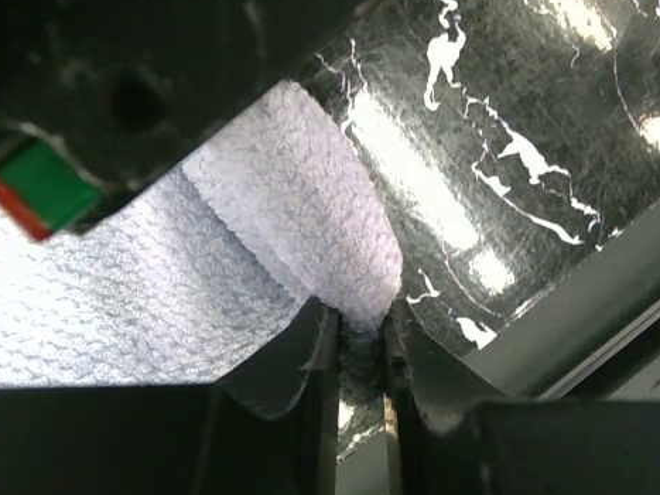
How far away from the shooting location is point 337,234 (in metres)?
0.13

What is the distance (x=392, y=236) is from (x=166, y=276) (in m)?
0.06

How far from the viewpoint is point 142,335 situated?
0.513 ft

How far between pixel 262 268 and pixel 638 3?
132 millimetres

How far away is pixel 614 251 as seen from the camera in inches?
6.67

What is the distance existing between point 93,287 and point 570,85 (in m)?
0.15

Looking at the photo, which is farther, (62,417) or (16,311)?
(16,311)

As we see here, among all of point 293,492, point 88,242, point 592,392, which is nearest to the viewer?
point 293,492

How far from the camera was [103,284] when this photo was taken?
0.15 metres

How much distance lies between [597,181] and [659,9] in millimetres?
53

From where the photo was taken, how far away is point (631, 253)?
0.559 ft

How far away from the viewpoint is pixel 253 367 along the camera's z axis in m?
0.09

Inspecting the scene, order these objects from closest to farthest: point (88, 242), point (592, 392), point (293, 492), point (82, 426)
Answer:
point (82, 426) < point (293, 492) < point (88, 242) < point (592, 392)

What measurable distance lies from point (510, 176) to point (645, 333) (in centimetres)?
7.5

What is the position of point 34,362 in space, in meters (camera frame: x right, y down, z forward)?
(-0.079, 0.031, 0.153)

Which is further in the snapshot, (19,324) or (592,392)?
(592,392)

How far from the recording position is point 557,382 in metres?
0.18

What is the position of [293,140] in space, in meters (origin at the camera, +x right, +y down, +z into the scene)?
(-0.008, -0.024, 0.124)

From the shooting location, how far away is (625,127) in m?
0.16

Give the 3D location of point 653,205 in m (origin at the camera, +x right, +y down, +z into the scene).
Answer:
(0.102, -0.013, 0.165)

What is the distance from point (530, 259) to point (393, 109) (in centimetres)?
6.3

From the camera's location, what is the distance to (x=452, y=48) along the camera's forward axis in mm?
152

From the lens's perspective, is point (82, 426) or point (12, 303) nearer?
point (82, 426)
